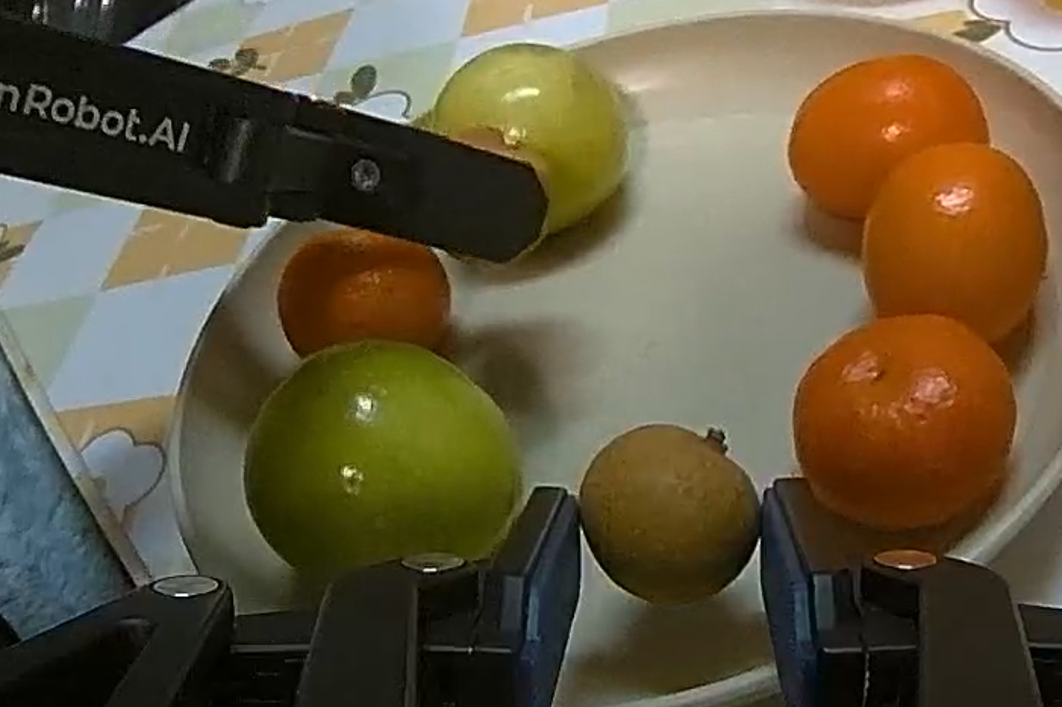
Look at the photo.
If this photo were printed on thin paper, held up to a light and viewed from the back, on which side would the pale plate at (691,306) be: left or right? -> Left.
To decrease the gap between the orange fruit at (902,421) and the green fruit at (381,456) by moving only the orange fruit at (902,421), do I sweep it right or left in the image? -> Left.
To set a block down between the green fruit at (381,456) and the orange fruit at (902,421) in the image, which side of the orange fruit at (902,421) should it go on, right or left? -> Left.
